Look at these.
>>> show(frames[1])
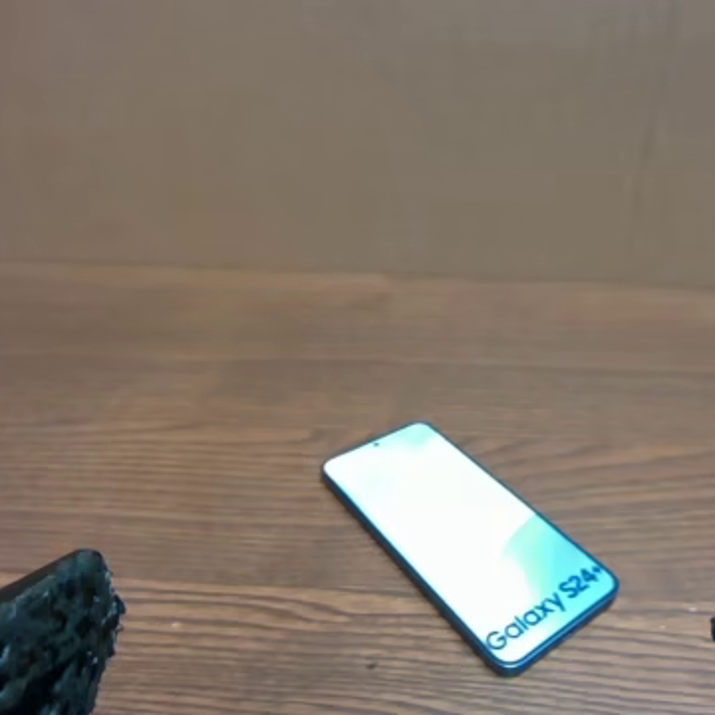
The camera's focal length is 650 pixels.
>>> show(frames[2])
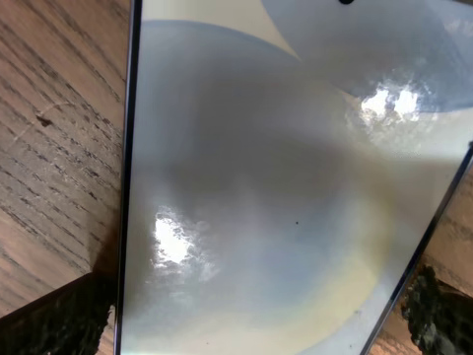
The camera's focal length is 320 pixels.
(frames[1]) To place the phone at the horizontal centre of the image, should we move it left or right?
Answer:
left
